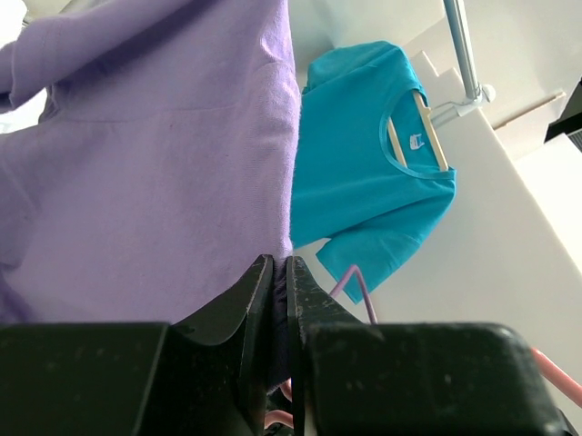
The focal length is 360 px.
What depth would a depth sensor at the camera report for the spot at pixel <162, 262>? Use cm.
19.0
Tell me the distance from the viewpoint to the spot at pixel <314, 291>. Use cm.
10.1
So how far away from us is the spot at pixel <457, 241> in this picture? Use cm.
72.3
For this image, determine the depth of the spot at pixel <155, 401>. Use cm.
3.3
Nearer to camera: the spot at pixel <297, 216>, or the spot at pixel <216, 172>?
spot at pixel <216, 172>
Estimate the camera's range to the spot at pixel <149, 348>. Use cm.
3.3
